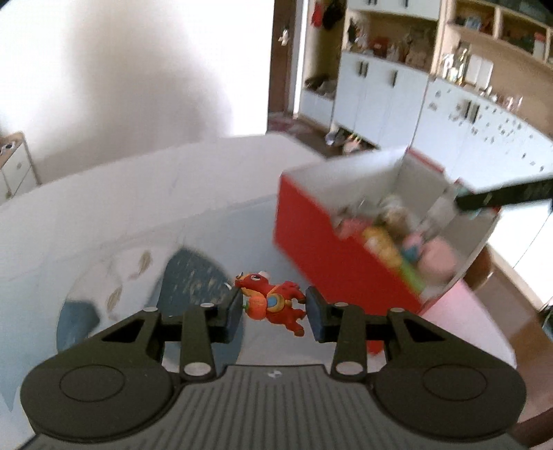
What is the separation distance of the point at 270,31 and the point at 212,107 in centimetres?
50.4

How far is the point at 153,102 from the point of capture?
1002mm

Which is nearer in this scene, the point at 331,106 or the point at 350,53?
the point at 350,53

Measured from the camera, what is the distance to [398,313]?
0.092 metres

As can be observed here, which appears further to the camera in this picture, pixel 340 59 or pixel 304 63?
pixel 304 63

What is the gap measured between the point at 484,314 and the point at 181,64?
133.5cm

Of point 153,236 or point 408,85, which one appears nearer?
point 153,236

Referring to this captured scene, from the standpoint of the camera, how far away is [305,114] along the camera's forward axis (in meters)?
2.876

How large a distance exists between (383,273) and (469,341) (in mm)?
205

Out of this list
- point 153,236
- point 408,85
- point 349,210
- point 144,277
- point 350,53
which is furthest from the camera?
point 350,53

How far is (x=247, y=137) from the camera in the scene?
63.3 centimetres

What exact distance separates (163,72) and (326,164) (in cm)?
104.2

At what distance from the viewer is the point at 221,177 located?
48.7 centimetres

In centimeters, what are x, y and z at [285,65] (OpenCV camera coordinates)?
(13.6, -198.4, 262.7)

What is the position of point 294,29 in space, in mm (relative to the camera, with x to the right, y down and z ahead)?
(235, -2336, 2305)

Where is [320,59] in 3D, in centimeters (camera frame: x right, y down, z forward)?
(54.8, -205.5, 254.4)

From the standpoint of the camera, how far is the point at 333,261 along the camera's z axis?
10.43 inches

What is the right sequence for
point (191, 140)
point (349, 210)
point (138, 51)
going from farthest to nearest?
point (191, 140), point (138, 51), point (349, 210)

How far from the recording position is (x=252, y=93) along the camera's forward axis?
1220 millimetres

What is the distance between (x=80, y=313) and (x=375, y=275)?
339mm

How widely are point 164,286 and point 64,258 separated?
0.192 meters

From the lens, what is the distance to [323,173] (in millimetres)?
336

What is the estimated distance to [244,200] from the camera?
1.434 ft
